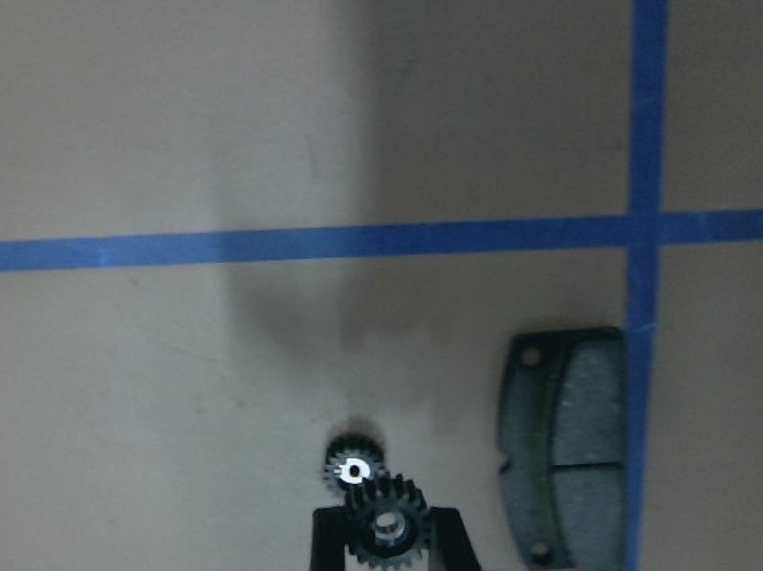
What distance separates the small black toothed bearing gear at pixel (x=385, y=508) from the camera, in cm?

14.6cm

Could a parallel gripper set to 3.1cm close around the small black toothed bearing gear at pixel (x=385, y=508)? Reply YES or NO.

YES

